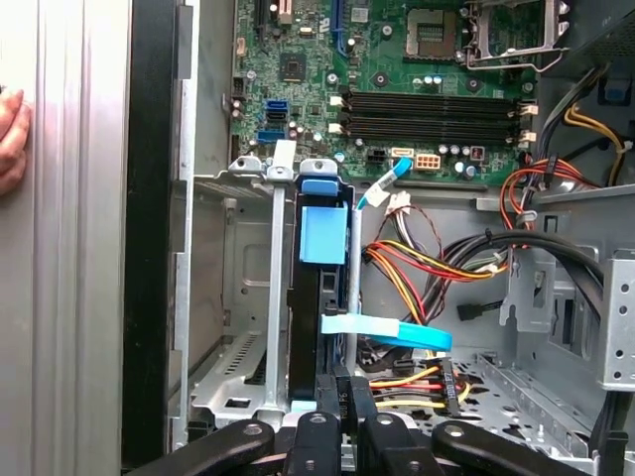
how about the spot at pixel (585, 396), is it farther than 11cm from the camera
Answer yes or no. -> Yes.
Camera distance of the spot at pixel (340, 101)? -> 30.3cm.
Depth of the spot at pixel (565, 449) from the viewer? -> 20.3cm.
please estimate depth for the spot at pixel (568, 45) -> 28.9cm.
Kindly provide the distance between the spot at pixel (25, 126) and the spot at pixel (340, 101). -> 27.5cm.
